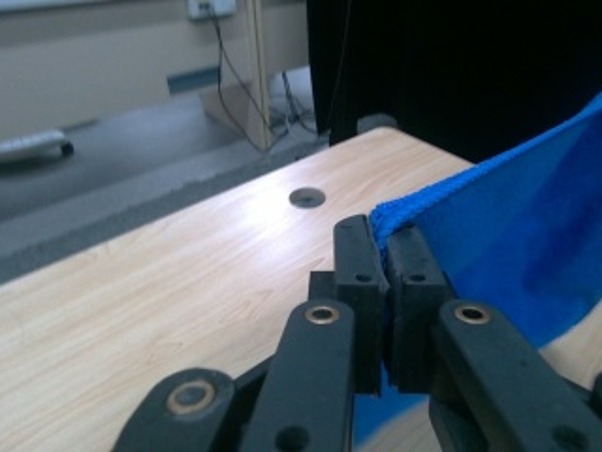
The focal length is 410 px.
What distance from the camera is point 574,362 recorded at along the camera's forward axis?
1.129 feet

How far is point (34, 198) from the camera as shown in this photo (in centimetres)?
160.5

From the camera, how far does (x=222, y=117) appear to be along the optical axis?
207.6 centimetres

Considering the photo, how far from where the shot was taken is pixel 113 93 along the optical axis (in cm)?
145.3

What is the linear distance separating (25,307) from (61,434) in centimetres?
15.3

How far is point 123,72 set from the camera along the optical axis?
144.4 centimetres

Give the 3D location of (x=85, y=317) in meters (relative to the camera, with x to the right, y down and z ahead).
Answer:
(-0.205, 0.087, 0.405)

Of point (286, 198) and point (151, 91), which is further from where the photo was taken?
point (151, 91)

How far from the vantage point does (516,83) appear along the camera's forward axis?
3.761 feet

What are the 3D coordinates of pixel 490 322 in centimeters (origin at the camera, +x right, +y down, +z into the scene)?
(3.3, 1.7, 6.9)

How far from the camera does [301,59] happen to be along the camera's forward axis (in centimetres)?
188.5

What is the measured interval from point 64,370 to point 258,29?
5.018 ft

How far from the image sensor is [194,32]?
1537 mm

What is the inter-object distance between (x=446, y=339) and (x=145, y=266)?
0.44 meters

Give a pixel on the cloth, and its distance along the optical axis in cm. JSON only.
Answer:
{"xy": [554, 226], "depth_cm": 19.5}

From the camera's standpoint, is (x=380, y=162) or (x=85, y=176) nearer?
(x=380, y=162)

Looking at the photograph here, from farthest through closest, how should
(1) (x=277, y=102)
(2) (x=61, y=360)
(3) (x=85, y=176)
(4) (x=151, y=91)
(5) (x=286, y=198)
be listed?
(1) (x=277, y=102)
(3) (x=85, y=176)
(4) (x=151, y=91)
(5) (x=286, y=198)
(2) (x=61, y=360)

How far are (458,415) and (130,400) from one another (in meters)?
0.33
